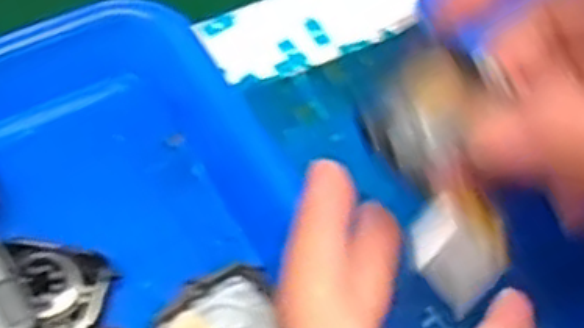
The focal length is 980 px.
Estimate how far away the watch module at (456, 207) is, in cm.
25.9
